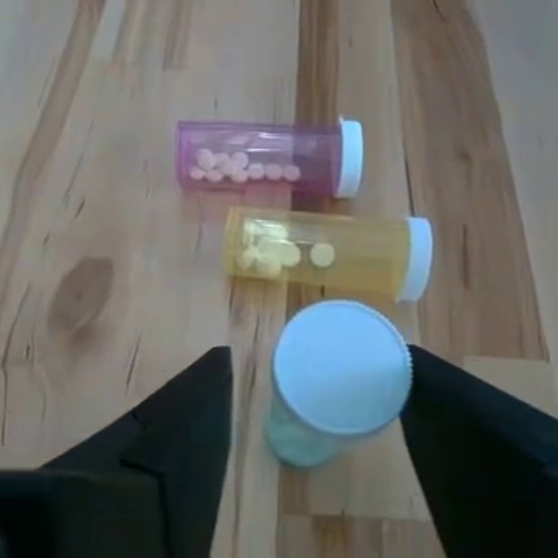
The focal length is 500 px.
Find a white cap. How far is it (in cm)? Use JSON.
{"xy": [343, 366], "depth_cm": 9.2}
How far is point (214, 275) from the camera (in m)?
0.166
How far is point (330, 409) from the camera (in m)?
0.088
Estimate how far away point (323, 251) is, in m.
0.159
